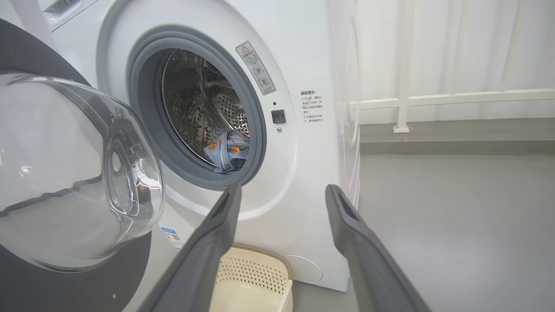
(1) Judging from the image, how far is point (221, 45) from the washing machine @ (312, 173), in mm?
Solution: approx. 256 millimetres
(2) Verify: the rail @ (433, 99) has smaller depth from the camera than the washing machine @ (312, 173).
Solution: no
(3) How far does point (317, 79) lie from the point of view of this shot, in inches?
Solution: approx. 11.5 inches
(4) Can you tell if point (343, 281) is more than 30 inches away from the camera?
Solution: no
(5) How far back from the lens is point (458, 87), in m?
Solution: approx. 1.007 metres
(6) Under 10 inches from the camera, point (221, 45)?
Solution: no
